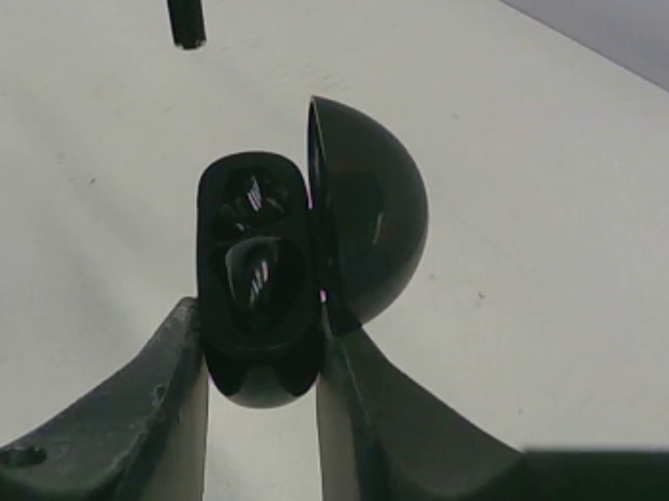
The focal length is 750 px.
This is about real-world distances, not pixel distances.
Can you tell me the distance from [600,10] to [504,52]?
102mm

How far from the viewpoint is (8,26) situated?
57.2cm

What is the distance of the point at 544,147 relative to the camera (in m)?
0.525

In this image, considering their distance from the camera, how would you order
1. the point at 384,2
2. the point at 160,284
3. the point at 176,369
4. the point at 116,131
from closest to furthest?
1. the point at 176,369
2. the point at 160,284
3. the point at 116,131
4. the point at 384,2

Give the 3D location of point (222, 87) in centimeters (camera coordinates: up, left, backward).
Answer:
(11.9, 8.2, -53.8)

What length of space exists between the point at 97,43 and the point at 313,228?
503mm

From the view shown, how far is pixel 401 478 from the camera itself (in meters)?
0.068

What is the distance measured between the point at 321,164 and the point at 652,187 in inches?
17.07

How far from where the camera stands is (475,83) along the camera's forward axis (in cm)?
57.8

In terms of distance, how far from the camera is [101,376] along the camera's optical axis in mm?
343

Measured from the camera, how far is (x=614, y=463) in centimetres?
3.6

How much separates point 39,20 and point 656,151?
47.7cm

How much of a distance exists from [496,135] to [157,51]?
0.262 m

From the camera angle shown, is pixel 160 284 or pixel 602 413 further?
pixel 160 284

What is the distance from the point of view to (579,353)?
0.390 m

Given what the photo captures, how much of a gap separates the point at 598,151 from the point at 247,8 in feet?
1.013

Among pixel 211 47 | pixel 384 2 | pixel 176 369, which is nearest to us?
pixel 176 369

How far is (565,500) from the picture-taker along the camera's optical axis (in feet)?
0.124

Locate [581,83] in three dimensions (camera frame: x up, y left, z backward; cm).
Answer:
(13.0, -19.1, -59.7)

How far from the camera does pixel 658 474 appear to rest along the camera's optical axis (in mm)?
35

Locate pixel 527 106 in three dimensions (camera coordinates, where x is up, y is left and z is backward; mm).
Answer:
(106, -141, -561)

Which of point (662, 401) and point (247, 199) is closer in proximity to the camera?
point (247, 199)

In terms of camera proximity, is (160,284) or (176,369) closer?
(176,369)
